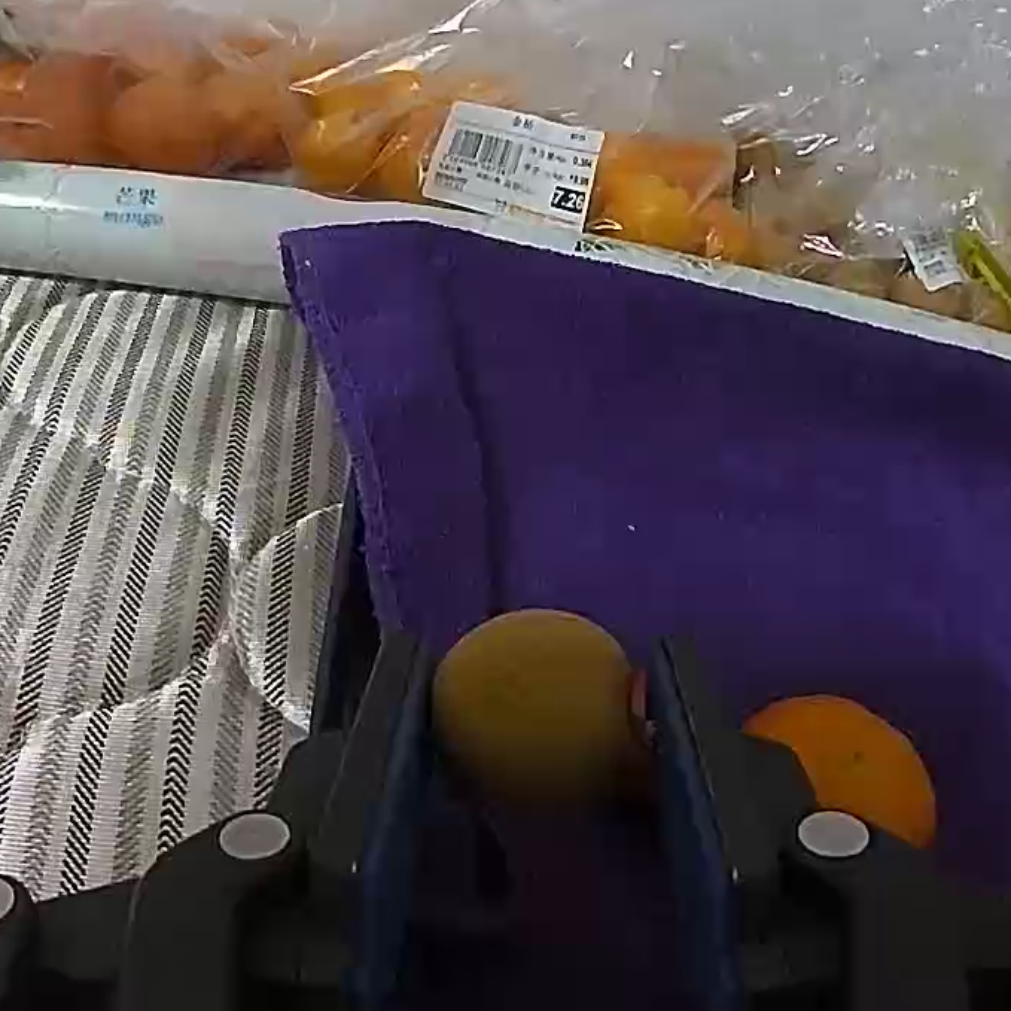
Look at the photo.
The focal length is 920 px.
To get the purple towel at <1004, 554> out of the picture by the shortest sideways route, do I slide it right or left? Right
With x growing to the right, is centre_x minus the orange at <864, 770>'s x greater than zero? No
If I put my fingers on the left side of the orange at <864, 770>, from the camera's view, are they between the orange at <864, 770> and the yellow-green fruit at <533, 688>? Yes
